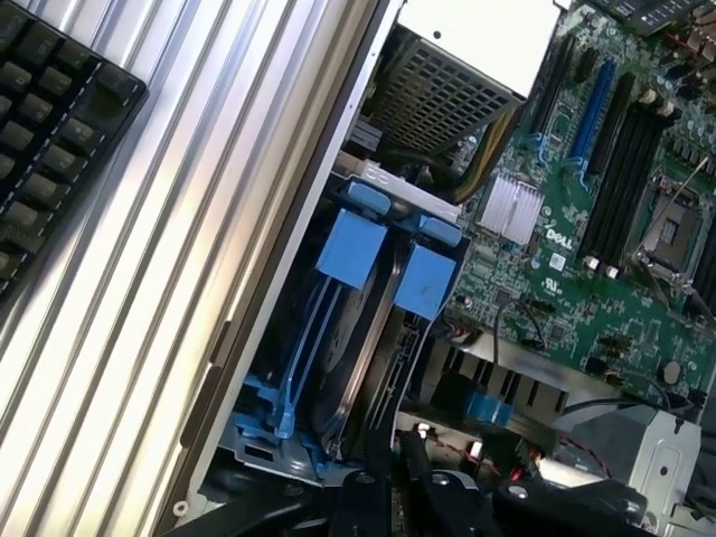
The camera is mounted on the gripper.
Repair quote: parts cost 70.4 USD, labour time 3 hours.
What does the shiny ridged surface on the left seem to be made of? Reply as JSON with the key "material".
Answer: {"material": "metal"}
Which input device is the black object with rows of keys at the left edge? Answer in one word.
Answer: Keyboard
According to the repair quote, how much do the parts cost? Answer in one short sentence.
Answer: The parts cost 70.4 USD.
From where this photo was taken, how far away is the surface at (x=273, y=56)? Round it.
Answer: 0.32 m
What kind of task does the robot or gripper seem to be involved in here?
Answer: Taking apart or servicing a computer
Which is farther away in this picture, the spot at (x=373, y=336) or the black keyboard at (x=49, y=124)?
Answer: the black keyboard
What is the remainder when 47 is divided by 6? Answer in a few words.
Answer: The remainder is 5
